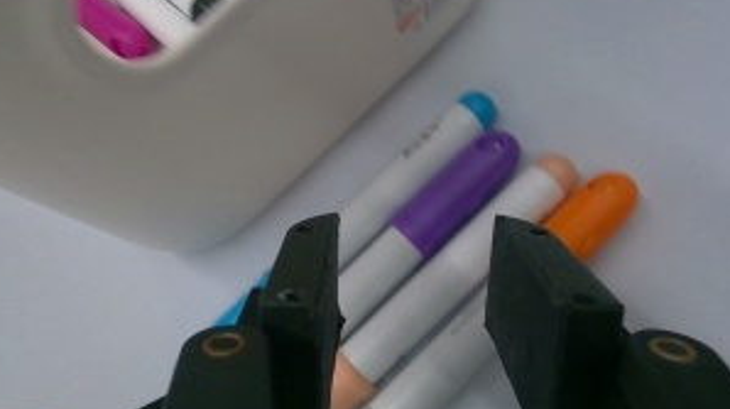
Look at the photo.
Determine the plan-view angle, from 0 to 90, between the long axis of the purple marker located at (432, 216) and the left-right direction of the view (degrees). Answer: 43°
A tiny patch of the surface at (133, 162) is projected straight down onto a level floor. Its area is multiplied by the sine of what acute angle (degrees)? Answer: 4°
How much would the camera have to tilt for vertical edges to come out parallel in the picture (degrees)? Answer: 65°
